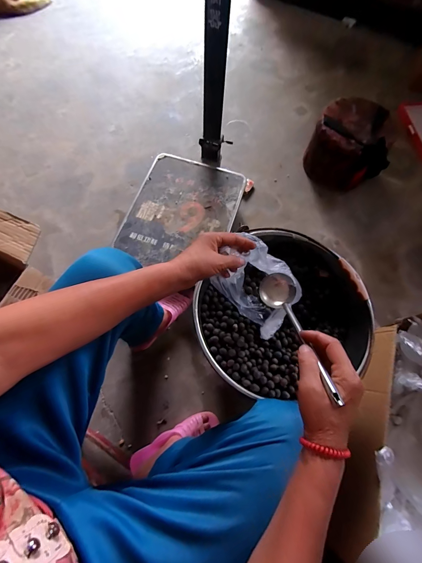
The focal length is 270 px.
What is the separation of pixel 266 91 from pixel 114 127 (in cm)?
67.8

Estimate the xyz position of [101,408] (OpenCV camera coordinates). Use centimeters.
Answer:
(-28.9, 33.6, 70.6)

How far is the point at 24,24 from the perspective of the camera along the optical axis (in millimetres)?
1289

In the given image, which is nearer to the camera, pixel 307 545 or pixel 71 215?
pixel 307 545

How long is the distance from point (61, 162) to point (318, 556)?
1206 mm

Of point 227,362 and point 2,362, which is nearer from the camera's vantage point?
point 2,362

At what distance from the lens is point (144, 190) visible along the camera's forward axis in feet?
2.759

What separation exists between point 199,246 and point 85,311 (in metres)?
0.172

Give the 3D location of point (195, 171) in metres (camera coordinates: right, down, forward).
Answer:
(-0.051, -0.359, 0.874)

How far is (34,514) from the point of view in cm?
23.4

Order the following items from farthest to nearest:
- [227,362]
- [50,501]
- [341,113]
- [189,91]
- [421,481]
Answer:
[189,91], [341,113], [421,481], [227,362], [50,501]

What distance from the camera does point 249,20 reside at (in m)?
1.333

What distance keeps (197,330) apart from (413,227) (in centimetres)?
91.2

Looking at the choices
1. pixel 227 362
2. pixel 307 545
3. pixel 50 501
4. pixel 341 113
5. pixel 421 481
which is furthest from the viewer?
pixel 341 113

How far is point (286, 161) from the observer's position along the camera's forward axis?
1018 mm

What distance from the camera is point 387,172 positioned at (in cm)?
95.9

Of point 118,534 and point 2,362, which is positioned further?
point 118,534

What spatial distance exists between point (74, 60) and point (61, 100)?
0.773ft

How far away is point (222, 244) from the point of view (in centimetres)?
41.8

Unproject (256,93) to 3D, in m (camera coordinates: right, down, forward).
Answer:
(0.201, -0.832, 1.182)

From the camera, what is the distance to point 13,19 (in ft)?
4.265

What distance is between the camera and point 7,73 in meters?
1.152

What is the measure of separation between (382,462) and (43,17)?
6.944ft
